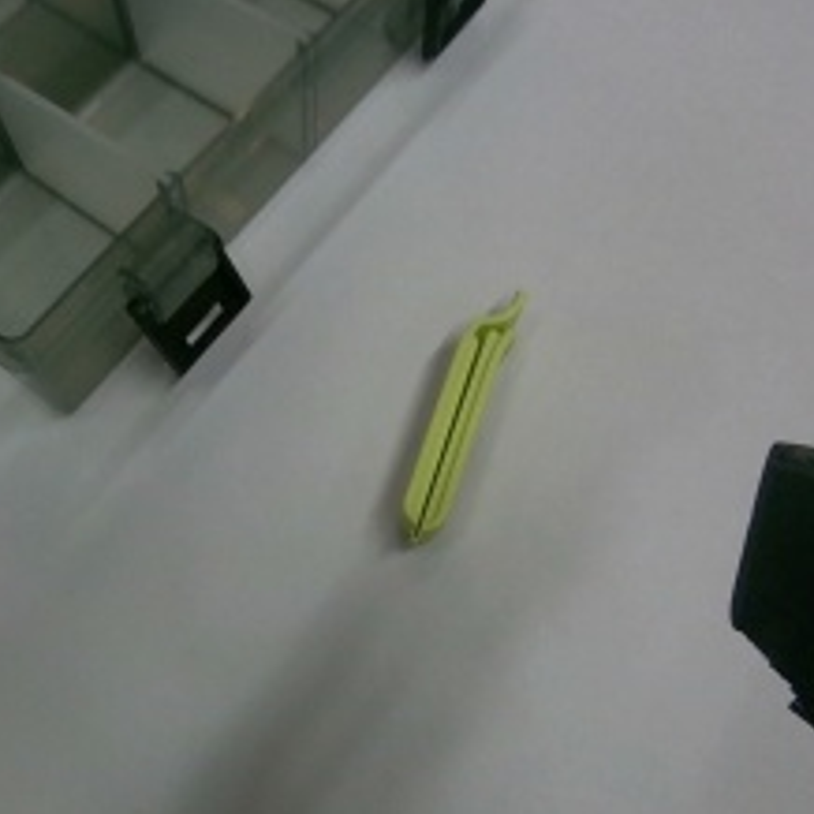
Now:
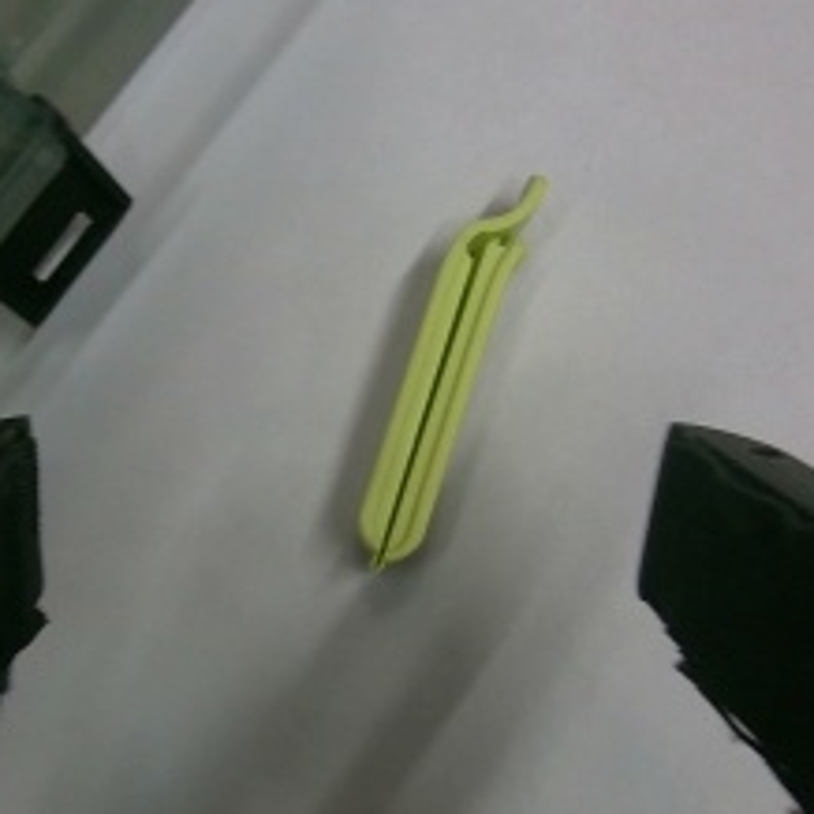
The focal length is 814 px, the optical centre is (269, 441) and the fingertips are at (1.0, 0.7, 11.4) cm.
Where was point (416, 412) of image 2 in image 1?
[442, 435]
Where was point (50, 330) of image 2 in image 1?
[187, 381]
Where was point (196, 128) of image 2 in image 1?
[293, 255]
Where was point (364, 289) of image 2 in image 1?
[404, 362]
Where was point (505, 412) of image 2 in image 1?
[502, 447]
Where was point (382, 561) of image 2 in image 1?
[419, 533]
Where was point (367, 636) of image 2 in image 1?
[402, 600]
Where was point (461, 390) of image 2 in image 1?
[472, 422]
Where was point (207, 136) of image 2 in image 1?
[301, 260]
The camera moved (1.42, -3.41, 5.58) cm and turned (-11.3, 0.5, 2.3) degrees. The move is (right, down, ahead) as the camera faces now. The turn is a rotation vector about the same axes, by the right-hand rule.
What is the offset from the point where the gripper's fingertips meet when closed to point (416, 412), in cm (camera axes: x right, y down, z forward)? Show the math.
In image 1: (442, 435)
Lens distortion: small
Corrected for the turn = (442, 435) rotated by (11.3, -0.5, -2.3) degrees = (435, 265)
Parallax in y = 265 - 412 = -147 px
Pixels from centre = 265 - 441 = -176 px
Depth = (focal length * move down - pixels from centre * move ahead) / parallax = (814 * (-3.41) - (-176) * 5.58) / (-147) = (-2775.74 - (-982.08)) / (-147) = -1793.66 / (-147) = 12.2 cm
Right of the camera = (x - centre x) * depth / focal length = (416 - 269) * 12.2 / 814 = 2.2 cm
Down from the camera = (y - centre y) * depth / focal length = (412 - 441) * 12.2 / 814 = -0.4 cm
Offset = (right, down, depth) - fingertips = (2.2, -0.4, 12.2) - (1.0, 0.7, 11.4) = (1.2, -1.1, 0.8) cm
If I closed now, would that point be between the fingertips? maybe
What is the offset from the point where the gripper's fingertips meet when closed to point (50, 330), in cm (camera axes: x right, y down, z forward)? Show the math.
In image 1: (187, 381)
Lens distortion: small
Corrected for the turn = (187, 381) rotated by (11.3, -0.5, -2.3) degrees = (171, 219)
Parallax in x = 171 - 50 = 121 px
Pixels from centre = 171 - 269 = -98 px
Depth = (focal length * move right - pixels from centre * move ahead) / parallax = (814 * 1.42 - (-98) * 5.58) / 121 = (1155.88 - (-546.84)) / 121 = 1702.72 / 121 = 14.1 cm
Right of the camera = (x - centre x) * depth / focal length = (50 - 269) * 14.1 / 814 = -3.8 cm
Down from the camera = (y - centre y) * depth / focal length = (330 - 441) * 14.1 / 814 = -1.9 cm
Offset = (right, down, depth) - fingertips = (-3.8, -1.9, 14.1) - (1.0, 0.7, 11.4) = (-4.8, -2.6, 2.7) cm
If I closed now, would that point be between the fingertips? no
